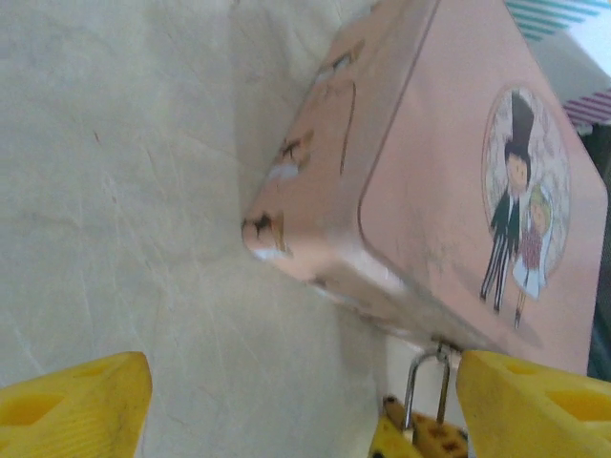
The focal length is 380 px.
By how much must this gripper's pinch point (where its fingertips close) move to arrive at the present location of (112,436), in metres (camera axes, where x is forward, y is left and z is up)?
(-0.016, 0.040, -0.007)

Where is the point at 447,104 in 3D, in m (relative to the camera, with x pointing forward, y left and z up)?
(0.169, -0.067, 0.057)

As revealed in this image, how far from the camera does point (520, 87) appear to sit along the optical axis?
21.4 cm

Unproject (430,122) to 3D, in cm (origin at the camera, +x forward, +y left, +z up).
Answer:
(16.1, -5.6, 4.6)

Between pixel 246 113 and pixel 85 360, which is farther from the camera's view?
pixel 246 113

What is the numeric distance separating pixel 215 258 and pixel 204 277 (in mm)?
11

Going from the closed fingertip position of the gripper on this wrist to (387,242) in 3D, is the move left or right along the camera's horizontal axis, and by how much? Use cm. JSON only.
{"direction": "right", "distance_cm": 3.2}

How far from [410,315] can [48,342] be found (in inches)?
6.17

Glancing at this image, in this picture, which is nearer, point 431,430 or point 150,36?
point 150,36

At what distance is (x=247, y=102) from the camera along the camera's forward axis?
0.205 m

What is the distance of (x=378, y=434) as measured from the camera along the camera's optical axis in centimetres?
22.3

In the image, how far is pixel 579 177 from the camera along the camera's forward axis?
26.4cm

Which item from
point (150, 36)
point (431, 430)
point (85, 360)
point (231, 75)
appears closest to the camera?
point (85, 360)

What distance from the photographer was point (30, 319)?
0.471ft

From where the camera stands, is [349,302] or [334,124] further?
[349,302]

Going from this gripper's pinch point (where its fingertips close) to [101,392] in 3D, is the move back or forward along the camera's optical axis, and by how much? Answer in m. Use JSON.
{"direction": "back", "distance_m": 0.020}

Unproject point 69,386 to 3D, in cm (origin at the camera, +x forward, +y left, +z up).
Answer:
(7.2, 4.5, -3.1)

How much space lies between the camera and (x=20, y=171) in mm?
144

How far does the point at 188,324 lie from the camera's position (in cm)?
18.0

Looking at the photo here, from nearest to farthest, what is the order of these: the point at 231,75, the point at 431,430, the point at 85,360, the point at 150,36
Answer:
the point at 85,360 → the point at 150,36 → the point at 231,75 → the point at 431,430

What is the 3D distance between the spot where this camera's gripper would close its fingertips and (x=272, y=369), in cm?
12.2

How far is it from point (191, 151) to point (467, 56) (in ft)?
0.468

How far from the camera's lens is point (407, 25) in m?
0.172

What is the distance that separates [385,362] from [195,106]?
0.204 metres

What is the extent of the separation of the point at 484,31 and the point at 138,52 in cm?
17.3

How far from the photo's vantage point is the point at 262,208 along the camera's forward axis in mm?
190

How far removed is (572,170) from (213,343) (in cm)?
26.1
